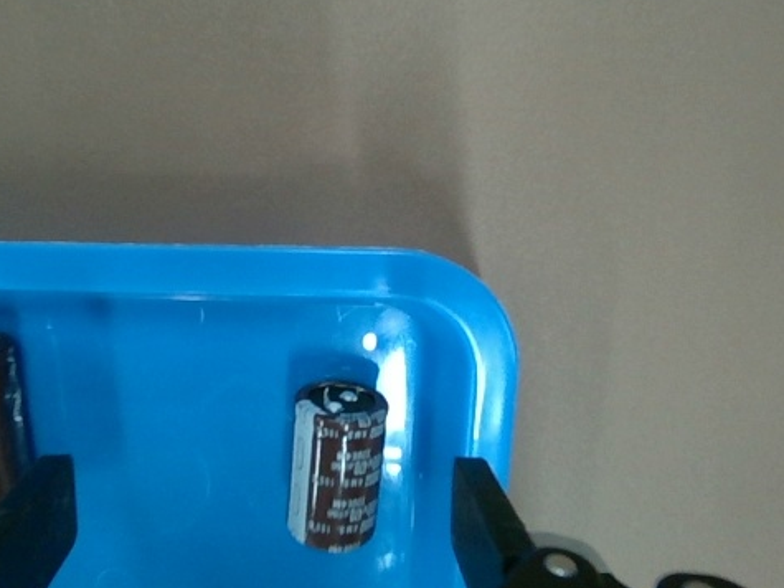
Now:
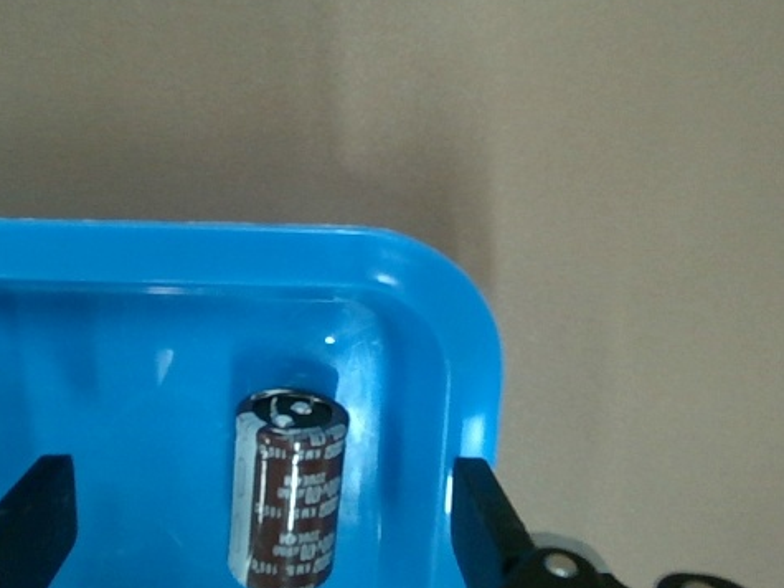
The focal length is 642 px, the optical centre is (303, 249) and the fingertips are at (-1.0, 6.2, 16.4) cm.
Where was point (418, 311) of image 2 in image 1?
[446, 318]
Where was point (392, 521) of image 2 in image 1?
[423, 493]
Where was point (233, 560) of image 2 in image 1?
[293, 522]
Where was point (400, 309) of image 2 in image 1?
[430, 316]
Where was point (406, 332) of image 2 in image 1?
[436, 334]
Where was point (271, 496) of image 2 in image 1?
[325, 469]
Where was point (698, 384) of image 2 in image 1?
[692, 376]
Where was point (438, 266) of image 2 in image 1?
[463, 281]
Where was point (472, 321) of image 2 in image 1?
[491, 326]
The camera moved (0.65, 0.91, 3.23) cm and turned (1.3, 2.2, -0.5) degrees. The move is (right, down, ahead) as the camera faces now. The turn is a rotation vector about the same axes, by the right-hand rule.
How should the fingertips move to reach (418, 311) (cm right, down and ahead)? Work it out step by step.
In image 1: (446, 318)
Lens distortion: small
Corrected for the turn = (446, 318) rotated by (-1.3, -2.2, 0.5) degrees = (420, 333)
Shift in y = 333 - 311 = 22 px
Pixels from centre = 333 - 249 = 84 px
Depth = (focal length * move down - pixels from centre * move ahead) / shift = (642 * 0.91 - 84 * 3.23) / 22 = (584.22 - 271.32) / 22 = 312.9 / 22 = 14.2 cm
Right of the camera = (x - centre x) * depth / focal length = (418 - 303) * 14.2 / 642 = 2.5 cm
Down from the camera = (y - centre y) * depth / focal length = (311 - 249) * 14.2 / 642 = 1.4 cm
Offset = (right, down, depth) - fingertips = (2.5, 1.4, 14.2) - (-1.0, 6.2, 16.4) = (3.5, -4.8, -2.2) cm
Between the fingers? no
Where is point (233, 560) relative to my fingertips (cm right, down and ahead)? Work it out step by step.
In image 1: (293, 522)
Lens distortion: small
Corrected for the turn = (293, 522) rotated by (-1.3, -2.2, 0.5) degrees = (266, 540)
Shift in x = 266 - 233 = 33 px
Pixels from centre = 266 - 303 = -37 px
Depth = (focal length * move right - pixels from centre * move ahead) / shift = (642 * 0.65 - (-37) * 3.23) / 33 = (417.3 - (-119.51)) / 33 = 536.81 / 33 = 16.3 cm
Right of the camera = (x - centre x) * depth / focal length = (233 - 303) * 16.3 / 642 = -1.8 cm
Down from the camera = (y - centre y) * depth / focal length = (560 - 249) * 16.3 / 642 = 7.9 cm
Offset = (right, down, depth) - fingertips = (-1.8, 7.9, 16.3) - (-1.0, 6.2, 16.4) = (-0.8, 1.7, -0.1) cm
Between the fingers? maybe
